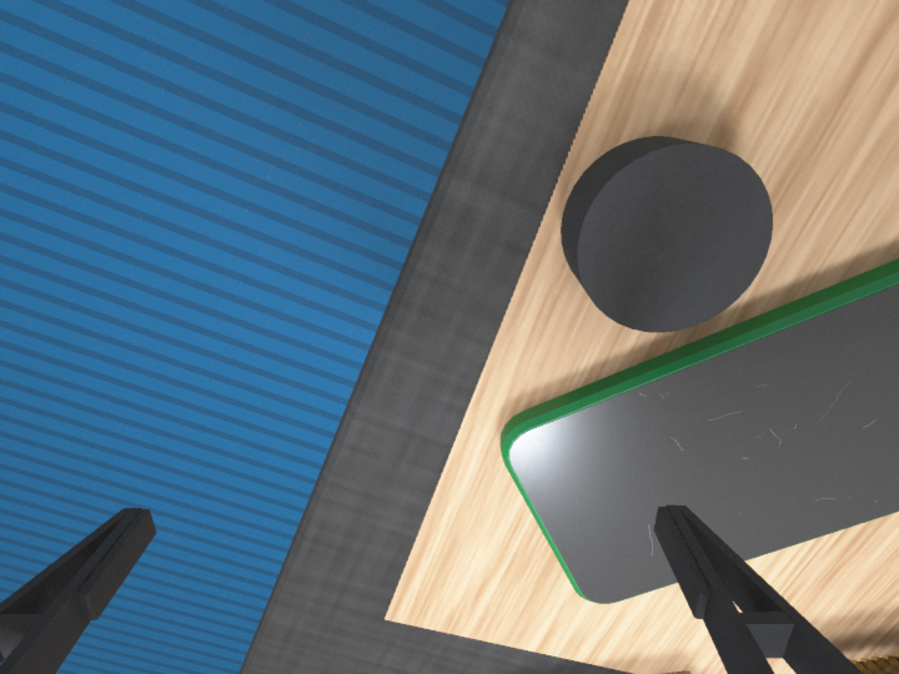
My hand camera: how far up or down to the point at column 883, row 642 from my aim?
1) up by 10.1 centimetres
2) down by 10.1 centimetres
-> 2
how far till the fingertips are even with the cap
-> 2.9 centimetres
The phone is on the left or the right of the end effector?
1) left
2) right
-> 2
Could you tell me how far to the left or right the cap is from the fingers?
1) left by 5.1 centimetres
2) right by 5.1 centimetres
-> 2
Is the gripper's aim off the point at column 492, row 507 by no more than 2 centimetres?
1) No
2) Yes
-> 1
Question for the scene: gripper goes 8 centimetres ahead in its facing direction — is the phone still beyond it?
1) Yes
2) No
-> 2
Move the end effector until it points at the point at column 376, row 557 — how far in each direction, sideways and vertical?
1) left by 1.5 centimetres; up by 6.2 centimetres
2) left by 1.5 centimetres; down by 6.2 centimetres
-> 2
What distance along the pointing axis separates the jaws from the point at column 492, row 507?
1) 4.8 centimetres
2) 3.3 centimetres
-> 1
